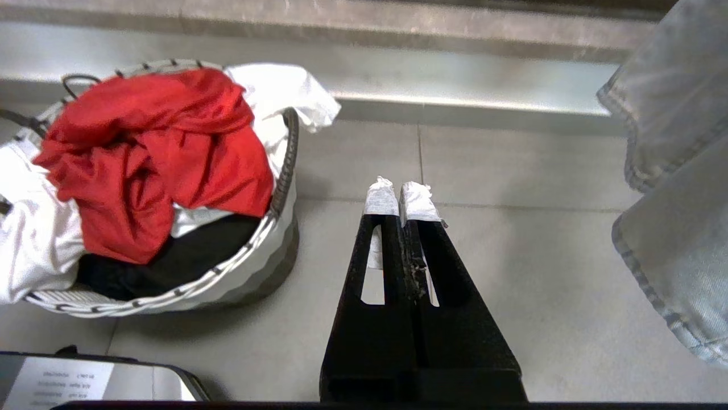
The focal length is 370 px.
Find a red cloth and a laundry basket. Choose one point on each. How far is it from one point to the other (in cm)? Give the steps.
Red cloth: at (152, 144), depth ≈ 36.1 cm
Laundry basket: at (220, 282), depth ≈ 40.6 cm
Offset in the image plane ≈ 15.4 cm
Depth offset = 40.6 − 36.1 = 4.5 cm
Straight-line distance = √(offset in the image plane² + depth offset²) = √(15.4² + 4.5²) = 16.0 cm
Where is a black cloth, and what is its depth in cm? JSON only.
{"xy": [125, 281], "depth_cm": 43.4}
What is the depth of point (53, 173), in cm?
36.5
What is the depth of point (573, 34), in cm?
70.8
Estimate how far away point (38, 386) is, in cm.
39.9
